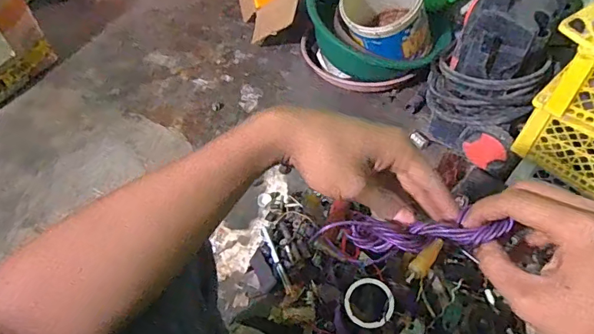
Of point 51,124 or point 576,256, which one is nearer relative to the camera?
point 576,256

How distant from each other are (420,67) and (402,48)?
0.210 ft

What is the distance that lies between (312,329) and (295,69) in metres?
0.68

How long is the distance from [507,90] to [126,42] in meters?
0.98

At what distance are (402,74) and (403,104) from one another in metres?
0.07

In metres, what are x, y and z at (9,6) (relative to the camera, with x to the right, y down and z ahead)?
(-0.675, -0.378, 1.029)

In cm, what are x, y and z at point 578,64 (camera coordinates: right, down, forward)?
(41.2, -15.0, 66.9)

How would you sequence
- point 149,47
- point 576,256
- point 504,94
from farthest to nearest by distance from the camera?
point 149,47, point 504,94, point 576,256

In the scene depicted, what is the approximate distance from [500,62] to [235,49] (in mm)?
703

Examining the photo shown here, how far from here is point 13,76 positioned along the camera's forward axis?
1.09 m

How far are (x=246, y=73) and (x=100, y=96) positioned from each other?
0.38 metres

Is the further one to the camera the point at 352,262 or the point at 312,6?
the point at 312,6

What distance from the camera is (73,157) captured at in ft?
3.29

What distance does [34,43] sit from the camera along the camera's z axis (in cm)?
111.5

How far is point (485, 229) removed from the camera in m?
0.31

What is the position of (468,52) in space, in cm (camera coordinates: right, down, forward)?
(31.6, -21.1, 83.4)

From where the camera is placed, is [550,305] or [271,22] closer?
[550,305]

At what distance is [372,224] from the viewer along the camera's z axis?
33.7cm

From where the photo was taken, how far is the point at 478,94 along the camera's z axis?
2.965ft

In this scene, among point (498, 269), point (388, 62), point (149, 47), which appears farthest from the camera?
point (149, 47)

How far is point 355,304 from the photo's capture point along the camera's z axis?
2.441 feet

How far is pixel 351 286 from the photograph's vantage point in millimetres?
752

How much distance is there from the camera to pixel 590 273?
269 millimetres
